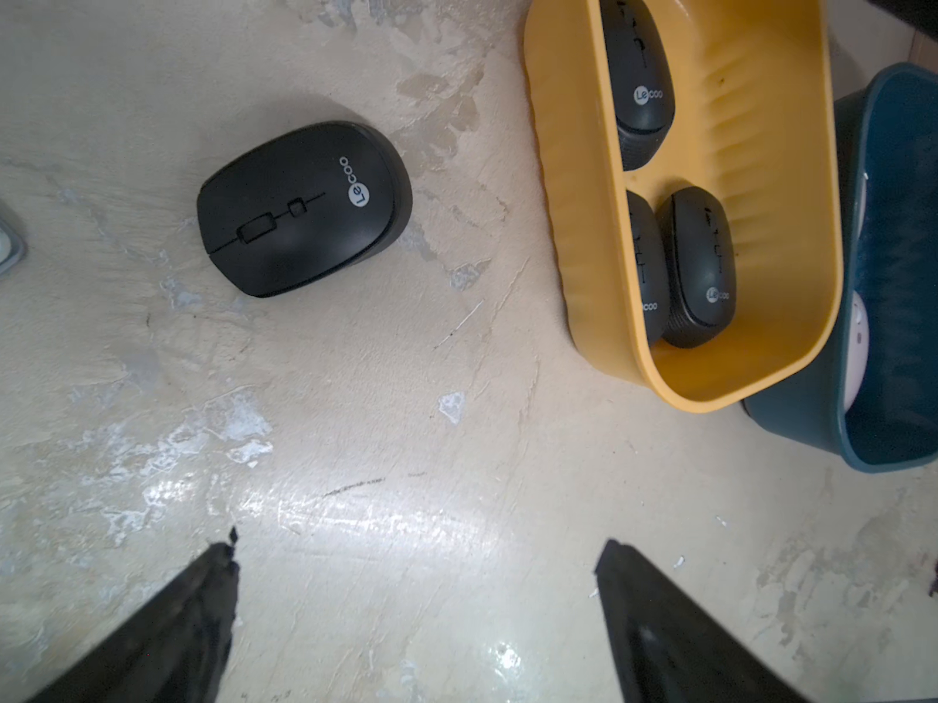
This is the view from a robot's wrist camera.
From the camera's view, which side of the gripper is the black mouse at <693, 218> not on, left or right? -> Left.
To line up the gripper with the black mice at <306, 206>, which way, right or left, should the gripper be moved in the camera's view? -> Left.
A vertical partition drawn in the image halfway between the black mice and the black mouse splits the picture in two. Which part holds the black mouse: right or left? -> Right.
Does hugging the right side of the frame give less or more clearance from the yellow plastic tub at <747, 144> than hugging the left side? -> Less.
